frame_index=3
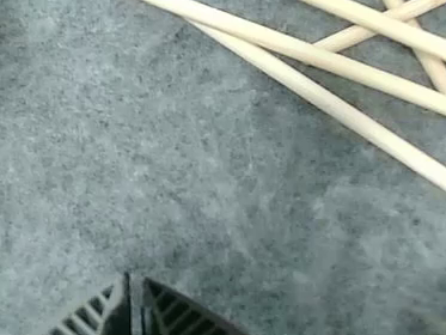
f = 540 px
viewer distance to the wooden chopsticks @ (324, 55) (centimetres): 16
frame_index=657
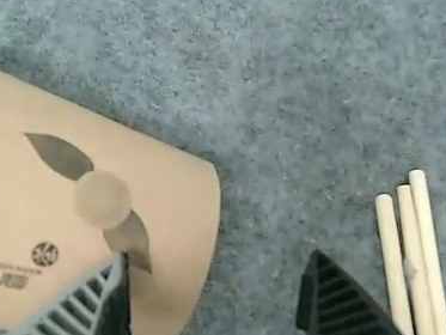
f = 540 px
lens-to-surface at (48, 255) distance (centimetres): 13
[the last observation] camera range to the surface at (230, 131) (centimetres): 20
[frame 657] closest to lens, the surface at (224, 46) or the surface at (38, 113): surface at (38, 113)
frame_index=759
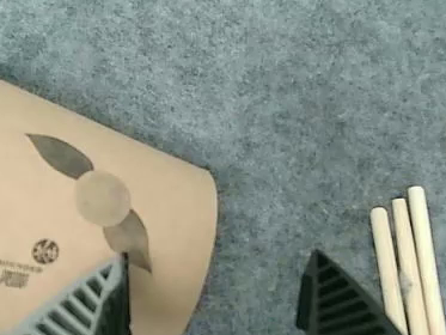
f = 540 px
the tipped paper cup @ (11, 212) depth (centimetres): 12
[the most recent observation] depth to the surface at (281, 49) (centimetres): 22
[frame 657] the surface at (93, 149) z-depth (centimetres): 14
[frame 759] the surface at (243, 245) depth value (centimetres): 19
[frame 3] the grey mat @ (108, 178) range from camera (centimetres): 15
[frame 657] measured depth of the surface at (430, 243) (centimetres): 19
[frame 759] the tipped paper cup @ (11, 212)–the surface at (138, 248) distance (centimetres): 3
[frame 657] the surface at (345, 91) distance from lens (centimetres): 21
